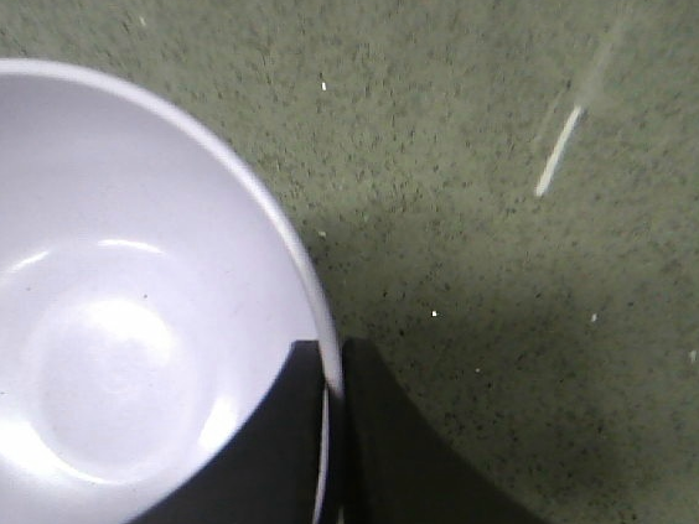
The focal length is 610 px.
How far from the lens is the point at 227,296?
0.539ft

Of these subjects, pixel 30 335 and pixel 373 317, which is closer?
pixel 30 335

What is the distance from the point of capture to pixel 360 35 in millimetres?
373

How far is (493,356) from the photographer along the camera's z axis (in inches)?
11.77

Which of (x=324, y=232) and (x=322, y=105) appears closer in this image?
(x=324, y=232)

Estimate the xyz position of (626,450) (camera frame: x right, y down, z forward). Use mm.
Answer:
(123, 84, 283)

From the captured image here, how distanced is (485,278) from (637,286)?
2.93 inches

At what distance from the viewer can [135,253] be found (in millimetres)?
169

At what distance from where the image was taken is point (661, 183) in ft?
1.097

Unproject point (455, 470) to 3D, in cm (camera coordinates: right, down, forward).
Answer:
(1.3, 2.5, 7.6)

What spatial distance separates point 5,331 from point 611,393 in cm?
25.1

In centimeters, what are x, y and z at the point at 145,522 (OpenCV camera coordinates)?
(-2.0, 2.6, 6.3)

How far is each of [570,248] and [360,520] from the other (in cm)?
26.5

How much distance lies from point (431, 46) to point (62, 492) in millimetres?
308

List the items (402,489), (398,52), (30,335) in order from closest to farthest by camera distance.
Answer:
(402,489) → (30,335) → (398,52)

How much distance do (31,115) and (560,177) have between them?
0.273 m

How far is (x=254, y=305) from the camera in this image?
0.159 metres

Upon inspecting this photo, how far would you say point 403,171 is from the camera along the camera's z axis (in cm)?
33.7

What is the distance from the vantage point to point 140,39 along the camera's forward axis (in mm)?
372

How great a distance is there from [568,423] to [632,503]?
0.131 feet

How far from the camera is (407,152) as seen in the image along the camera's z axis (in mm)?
342

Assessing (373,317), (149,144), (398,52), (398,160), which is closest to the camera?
(149,144)

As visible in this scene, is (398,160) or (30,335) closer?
(30,335)
